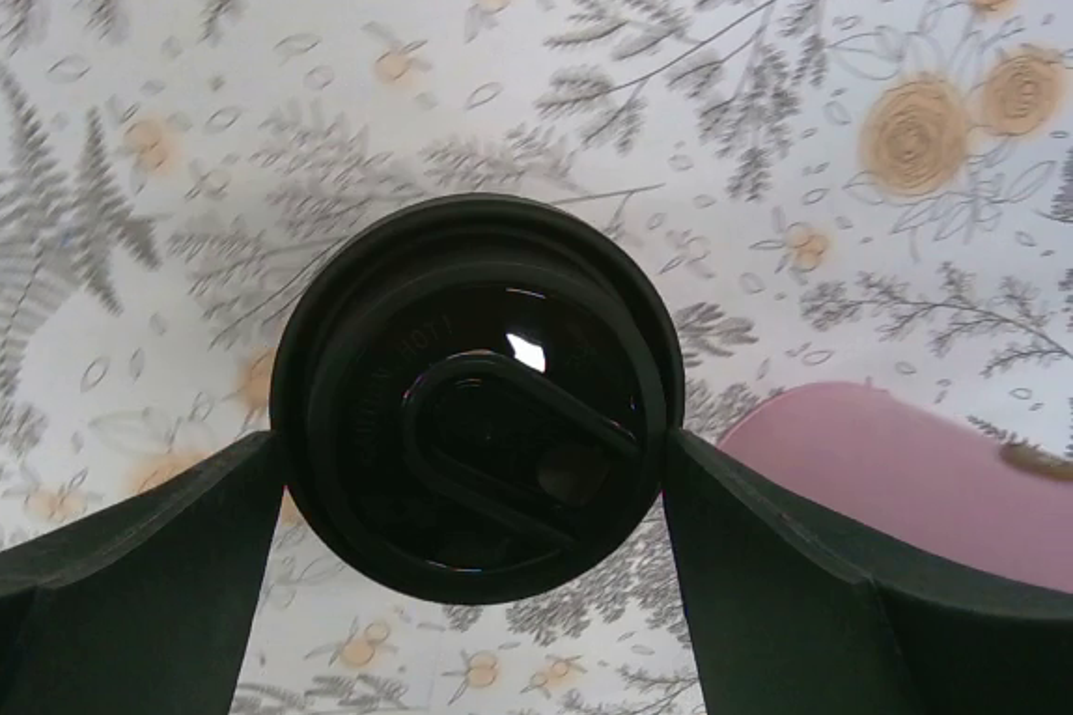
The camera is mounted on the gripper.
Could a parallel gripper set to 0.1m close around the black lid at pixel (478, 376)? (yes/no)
Yes.
